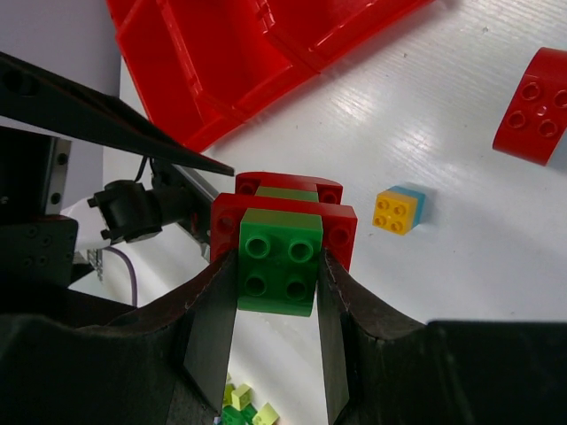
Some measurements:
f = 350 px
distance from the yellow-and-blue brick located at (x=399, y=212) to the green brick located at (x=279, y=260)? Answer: Around 20.1 cm.
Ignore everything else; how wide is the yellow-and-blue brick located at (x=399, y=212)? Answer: Around 4.6 cm.
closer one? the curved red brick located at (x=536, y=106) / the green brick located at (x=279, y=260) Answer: The green brick.
